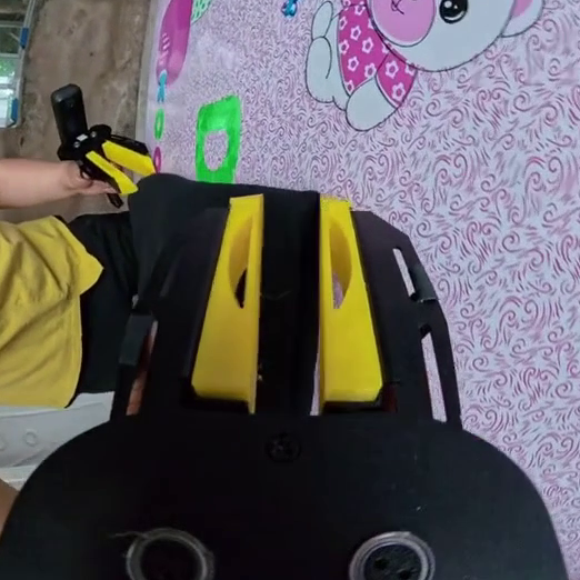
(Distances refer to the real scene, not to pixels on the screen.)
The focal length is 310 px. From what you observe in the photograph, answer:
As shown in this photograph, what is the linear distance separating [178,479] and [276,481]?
0.053 ft

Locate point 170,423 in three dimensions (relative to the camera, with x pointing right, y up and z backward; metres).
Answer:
(-0.021, -0.026, -0.055)

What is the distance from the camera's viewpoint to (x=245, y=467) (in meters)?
0.05

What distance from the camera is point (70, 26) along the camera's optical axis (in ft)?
4.60

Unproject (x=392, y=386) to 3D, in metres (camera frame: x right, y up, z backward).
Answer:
(0.022, -0.022, -0.068)

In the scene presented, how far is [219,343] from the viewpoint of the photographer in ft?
0.24

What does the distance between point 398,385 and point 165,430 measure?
0.158ft

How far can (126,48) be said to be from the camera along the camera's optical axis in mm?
1732

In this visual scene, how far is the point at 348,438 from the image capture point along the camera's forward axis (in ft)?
0.18

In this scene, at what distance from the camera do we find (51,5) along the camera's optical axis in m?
1.23

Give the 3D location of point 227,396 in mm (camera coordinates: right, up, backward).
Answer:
(-13, -23, -67)

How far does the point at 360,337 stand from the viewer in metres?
0.08

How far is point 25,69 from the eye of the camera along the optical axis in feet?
4.54

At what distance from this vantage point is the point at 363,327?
0.255 feet
